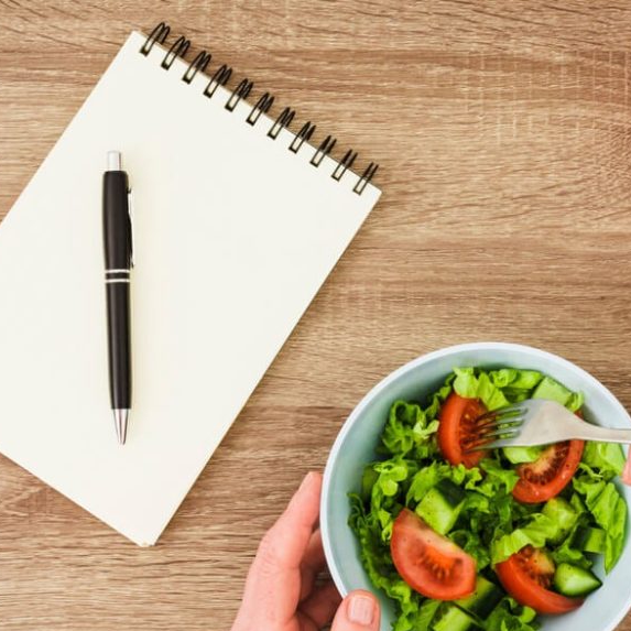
Input: Decide: the black pen at (119,287) or the spiral notepad at (186,287), larger in actual size.
[A] the spiral notepad
[B] the black pen
Output: [A] the spiral notepad
Input: Can you estimate how wide the black pen at (119,287) actually is?
Output: 0.012 m
Input: To pick up the spiral notepad at (186,287), how wide is it across?
[A] 0.146 m
[B] 0.087 m
Output: [A] 0.146 m
Input: Depth estimate for the light blue bowl at (553,628), please.
[A] 0.570 m
[B] 0.391 m
Output: [A] 0.570 m
Input: Please tell me the depth of the black pen at (119,287) as seen from the camera.
[A] 0.300 m
[B] 1.160 m
[C] 0.152 m
[D] 0.589 m
Output: [D] 0.589 m
